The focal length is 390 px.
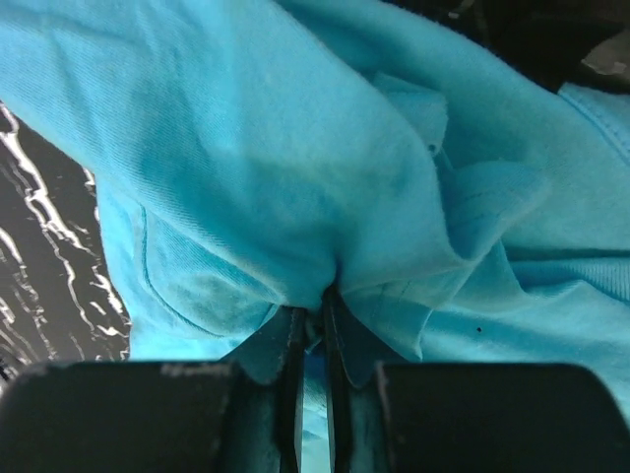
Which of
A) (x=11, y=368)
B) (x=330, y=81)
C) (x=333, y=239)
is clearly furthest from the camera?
(x=11, y=368)

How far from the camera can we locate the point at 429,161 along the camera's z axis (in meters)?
0.103

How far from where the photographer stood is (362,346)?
85 millimetres

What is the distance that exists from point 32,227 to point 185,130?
0.516 ft

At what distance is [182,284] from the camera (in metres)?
0.134

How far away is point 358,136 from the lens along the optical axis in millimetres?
101

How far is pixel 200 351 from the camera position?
16.6cm

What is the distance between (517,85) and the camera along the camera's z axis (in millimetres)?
93

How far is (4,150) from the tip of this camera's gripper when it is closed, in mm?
161

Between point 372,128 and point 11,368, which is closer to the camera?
point 372,128

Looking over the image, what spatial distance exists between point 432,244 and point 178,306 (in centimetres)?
9.4

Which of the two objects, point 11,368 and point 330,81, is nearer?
point 330,81

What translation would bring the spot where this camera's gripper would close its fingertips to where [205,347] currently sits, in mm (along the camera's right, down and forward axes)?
(-46, 26, 14)

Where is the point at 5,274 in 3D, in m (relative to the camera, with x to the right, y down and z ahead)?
(-0.207, 0.022, 0.252)

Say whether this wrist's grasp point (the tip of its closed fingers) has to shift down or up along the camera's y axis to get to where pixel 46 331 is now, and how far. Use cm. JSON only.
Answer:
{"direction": "down", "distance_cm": 4.8}

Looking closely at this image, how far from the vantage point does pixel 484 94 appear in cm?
9.6

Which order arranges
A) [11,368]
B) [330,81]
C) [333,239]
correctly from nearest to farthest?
[330,81]
[333,239]
[11,368]

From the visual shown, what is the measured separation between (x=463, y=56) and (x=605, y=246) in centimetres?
7.2

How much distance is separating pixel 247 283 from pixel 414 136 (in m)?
0.069

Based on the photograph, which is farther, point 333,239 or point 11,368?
point 11,368

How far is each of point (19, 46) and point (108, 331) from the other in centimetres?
19.3

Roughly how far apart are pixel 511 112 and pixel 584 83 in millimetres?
16

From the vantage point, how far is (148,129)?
10.4 centimetres

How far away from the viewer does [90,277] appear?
0.216 metres

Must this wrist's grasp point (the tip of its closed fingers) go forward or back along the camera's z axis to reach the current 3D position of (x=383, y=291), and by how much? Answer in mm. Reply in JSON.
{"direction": "back", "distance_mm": 19}

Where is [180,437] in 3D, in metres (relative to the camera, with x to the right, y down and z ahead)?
(-0.011, 0.016, 0.030)

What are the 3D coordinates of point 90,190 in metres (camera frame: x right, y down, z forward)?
(-0.104, -0.023, 0.174)
